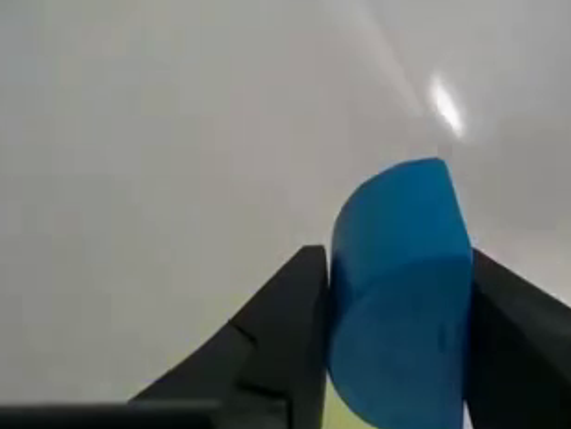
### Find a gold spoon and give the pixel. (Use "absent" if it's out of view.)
absent

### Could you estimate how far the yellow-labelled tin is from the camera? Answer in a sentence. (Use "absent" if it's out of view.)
absent

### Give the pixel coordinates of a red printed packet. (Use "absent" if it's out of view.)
absent

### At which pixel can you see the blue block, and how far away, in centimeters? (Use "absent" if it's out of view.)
(x=399, y=299), 9.0 centimeters

